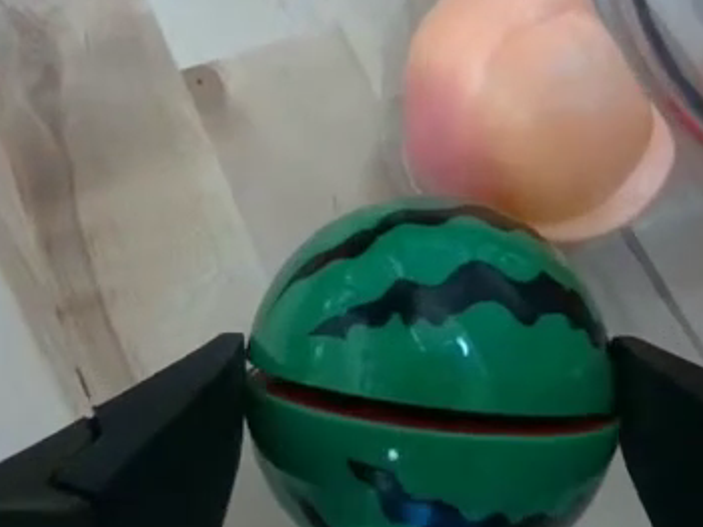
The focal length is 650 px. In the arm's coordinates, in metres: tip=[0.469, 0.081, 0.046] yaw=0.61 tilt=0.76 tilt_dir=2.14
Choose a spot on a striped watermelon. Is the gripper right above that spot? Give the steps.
Striped watermelon: pixel (431, 391)
Going straight down, the gripper lands at: (428, 363)
Error right in the picture ≈ -0.002 m
Error up in the picture ≈ -0.010 m
Picture right, in the arm's axes = (cos(yaw), sin(yaw)) = (cos(0.61), sin(0.61)) = (0.820, 0.573)
Picture up, in the arm's axes = (-sin(yaw), cos(yaw)) = (-0.573, 0.820)
Move = error right * picture right + error up * picture up = -0.002 * (0.820, 0.573) + (-0.010) * (-0.573, 0.820) = (0.004, -0.009) m
Goal = tip + move = (0.469, 0.081) + (0.004, -0.009) = (0.473, 0.072) m
Distance to move = sqrt(0.004^2 + (-0.009)^2) = 0.010 m
Lined up (within 0.02 m)? 0.010 < 0.02, so yes
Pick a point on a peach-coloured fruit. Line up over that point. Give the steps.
Peach-coloured fruit: pixel (531, 95)
Going straight down, the gripper lands at: (428, 363)
Error right in the picture ≈ 0.020 m
Error up in the picture ≈ 0.047 m
Picture right, in the arm's axes = (cos(yaw), sin(yaw)) = (cos(0.61), sin(0.61)) = (0.820, 0.573)
Picture up, in the arm's axes = (-sin(yaw), cos(yaw)) = (-0.573, 0.820)
Move = error right * picture right + error up * picture up = 0.020 * (0.820, 0.573) + 0.047 * (-0.573, 0.820) = (-0.011, 0.050) m
Goal = tip + move = (0.469, 0.081) + (-0.011, 0.050) = (0.458, 0.131) m
Distance to move = sqrt((-0.011)^2 + 0.050^2) = 0.051 m
Lined up to begin with (within 0.02 m)? 0.051 >= 0.02, so no
